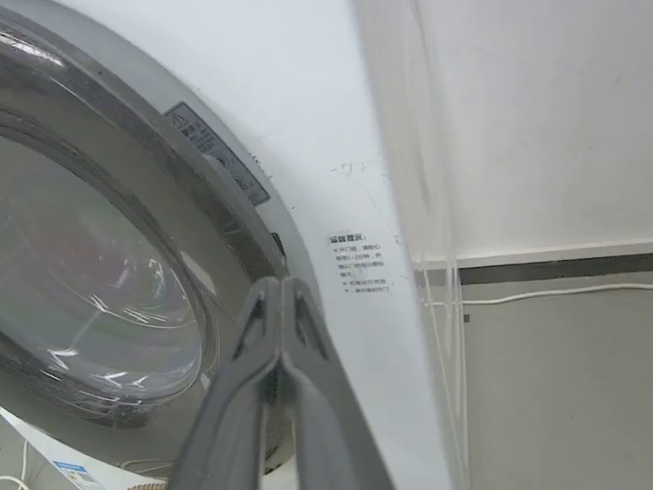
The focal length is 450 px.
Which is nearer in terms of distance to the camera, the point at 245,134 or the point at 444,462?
the point at 245,134

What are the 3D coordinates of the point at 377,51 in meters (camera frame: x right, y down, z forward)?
(0.025, -0.099, 0.236)

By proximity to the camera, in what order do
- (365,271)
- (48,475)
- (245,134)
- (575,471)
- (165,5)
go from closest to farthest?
(165,5)
(245,134)
(365,271)
(575,471)
(48,475)

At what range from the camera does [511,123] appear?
2.464 ft

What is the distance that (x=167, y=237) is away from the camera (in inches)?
9.84

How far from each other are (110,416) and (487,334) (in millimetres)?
647

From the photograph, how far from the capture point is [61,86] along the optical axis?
0.202 metres

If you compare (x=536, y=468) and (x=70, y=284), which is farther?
(x=536, y=468)

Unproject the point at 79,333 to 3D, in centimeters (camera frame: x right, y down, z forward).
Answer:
(-27.1, 9.7, 45.7)

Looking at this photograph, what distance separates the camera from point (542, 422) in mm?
669

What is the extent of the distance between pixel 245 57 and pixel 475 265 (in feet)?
2.548

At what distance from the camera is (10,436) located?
0.917m

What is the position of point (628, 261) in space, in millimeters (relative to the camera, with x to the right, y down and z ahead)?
(528, 30, 843)

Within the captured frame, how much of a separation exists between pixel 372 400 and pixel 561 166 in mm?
593

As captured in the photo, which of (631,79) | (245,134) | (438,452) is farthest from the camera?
(631,79)

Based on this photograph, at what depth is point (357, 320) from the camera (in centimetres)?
31.1

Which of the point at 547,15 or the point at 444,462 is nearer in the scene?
the point at 444,462

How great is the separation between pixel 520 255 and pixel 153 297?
707mm

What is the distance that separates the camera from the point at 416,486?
420mm

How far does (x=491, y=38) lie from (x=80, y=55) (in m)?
0.634

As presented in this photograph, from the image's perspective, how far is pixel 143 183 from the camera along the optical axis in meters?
0.228

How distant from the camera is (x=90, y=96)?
0.203 meters

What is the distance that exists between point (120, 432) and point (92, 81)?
369mm
